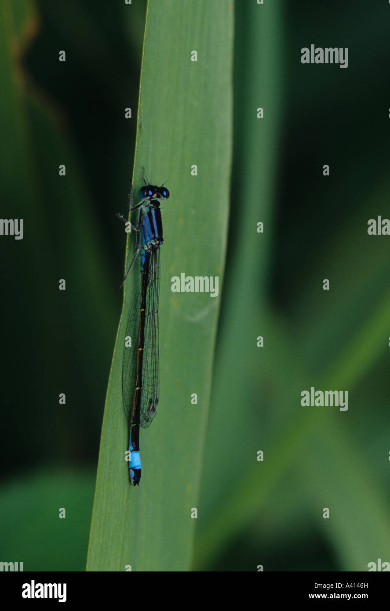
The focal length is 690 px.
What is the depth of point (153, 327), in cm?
7.3
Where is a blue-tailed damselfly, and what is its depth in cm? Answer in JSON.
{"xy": [143, 325], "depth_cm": 7.3}
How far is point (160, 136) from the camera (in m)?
0.067
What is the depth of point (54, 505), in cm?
9.5
